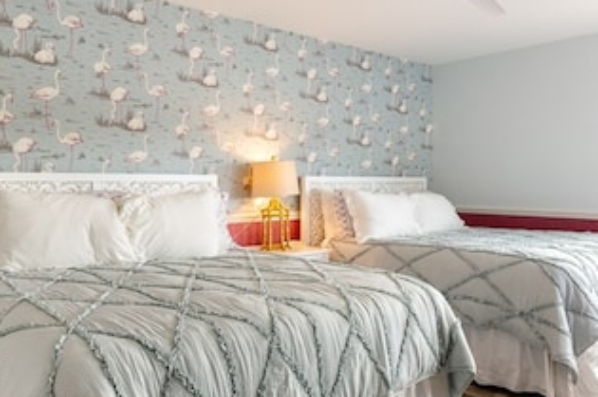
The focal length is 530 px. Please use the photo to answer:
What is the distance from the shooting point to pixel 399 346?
73.9 inches

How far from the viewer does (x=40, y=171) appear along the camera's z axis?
3.06m

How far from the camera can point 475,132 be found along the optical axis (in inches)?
187

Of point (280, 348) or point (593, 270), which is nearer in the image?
point (280, 348)

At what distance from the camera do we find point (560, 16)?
3520mm

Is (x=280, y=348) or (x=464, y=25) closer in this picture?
(x=280, y=348)

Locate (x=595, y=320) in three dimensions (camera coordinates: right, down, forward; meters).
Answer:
(1.50, 0.61, 2.60)

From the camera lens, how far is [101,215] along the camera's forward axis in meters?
2.68

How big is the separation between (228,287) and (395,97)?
3.32 meters

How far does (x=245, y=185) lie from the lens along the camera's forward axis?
3.84 meters

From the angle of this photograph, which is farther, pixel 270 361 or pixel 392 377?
pixel 392 377

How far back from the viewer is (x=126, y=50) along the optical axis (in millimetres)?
3329

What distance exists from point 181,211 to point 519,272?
1.82 m

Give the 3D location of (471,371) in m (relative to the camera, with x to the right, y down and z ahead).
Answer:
(0.67, 0.66, 2.02)

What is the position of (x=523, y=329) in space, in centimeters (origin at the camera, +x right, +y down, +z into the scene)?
(117, 68, 270)

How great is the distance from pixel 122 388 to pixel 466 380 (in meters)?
1.31

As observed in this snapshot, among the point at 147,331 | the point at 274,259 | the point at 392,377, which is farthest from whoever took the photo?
the point at 274,259

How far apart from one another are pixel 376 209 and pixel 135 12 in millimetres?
2031

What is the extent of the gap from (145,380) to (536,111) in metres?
3.96

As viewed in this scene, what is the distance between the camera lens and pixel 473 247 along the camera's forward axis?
3097 mm

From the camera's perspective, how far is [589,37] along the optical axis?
3.94 m

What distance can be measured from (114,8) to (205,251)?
1595 millimetres

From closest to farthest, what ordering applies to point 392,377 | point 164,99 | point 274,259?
point 392,377, point 274,259, point 164,99
